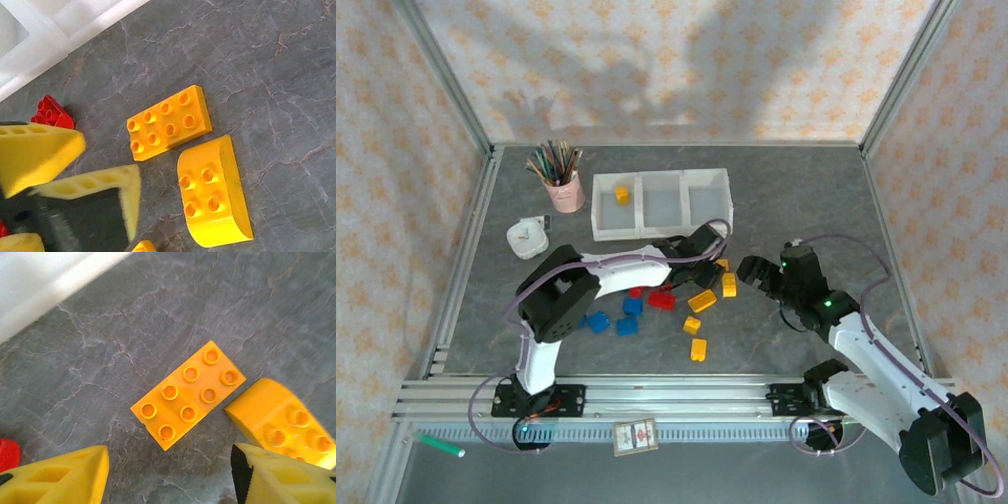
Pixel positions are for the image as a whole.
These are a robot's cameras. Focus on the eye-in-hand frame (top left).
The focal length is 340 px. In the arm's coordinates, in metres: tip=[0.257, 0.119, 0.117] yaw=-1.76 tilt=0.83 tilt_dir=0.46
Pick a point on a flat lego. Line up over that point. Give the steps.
Flat lego: at (168, 121)
Spot straight below the gripper: (327, 218)
Gap right in the image ~ -0.097 m
Gap up in the image ~ 0.059 m
Image right, in the arm's axes = (cos(yaw), sin(yaw)) = (cos(-1.76), sin(-1.76)) = (-0.188, -0.982)
Image up, in the arm's axes = (-sin(yaw), cos(yaw)) = (0.982, -0.188)
Move = gap right * image right + gap up * image up = -0.097 * (-0.188, -0.982) + 0.059 * (0.982, -0.188) = (0.076, 0.084) m
New position = tip + move = (0.257, 0.119) + (0.076, 0.084) = (0.333, 0.203) m
Length of the move = sqrt(0.076**2 + 0.084**2) = 0.113 m
Lined up before the move (within 0.02 m)? 0.113 >= 0.02, so no
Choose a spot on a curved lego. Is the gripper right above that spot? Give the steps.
Curved lego: at (212, 190)
Spot straight below the gripper: (327, 218)
Gap right in the image ~ -0.057 m
Gap up in the image ~ 0.015 m
Image right, in the arm's axes = (cos(yaw), sin(yaw)) = (cos(-1.76), sin(-1.76)) = (-0.188, -0.982)
Image up, in the arm's axes = (-sin(yaw), cos(yaw)) = (0.982, -0.188)
Move = gap right * image right + gap up * image up = -0.057 * (-0.188, -0.982) + 0.015 * (0.982, -0.188) = (0.025, 0.053) m
New position = tip + move = (0.257, 0.119) + (0.025, 0.053) = (0.282, 0.172) m
Length of the move = sqrt(0.025**2 + 0.053**2) = 0.059 m
Lined up (within 0.02 m)? 0.059 >= 0.02, so no
